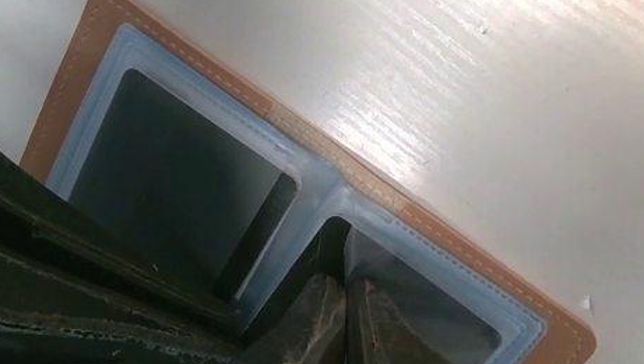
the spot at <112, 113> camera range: 17.3 centimeters
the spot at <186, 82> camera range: 16.4 centimeters
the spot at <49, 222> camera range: 12.1 centimeters
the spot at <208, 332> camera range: 14.6 centimeters
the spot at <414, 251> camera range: 15.1 centimeters
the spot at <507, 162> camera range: 14.1 centimeters
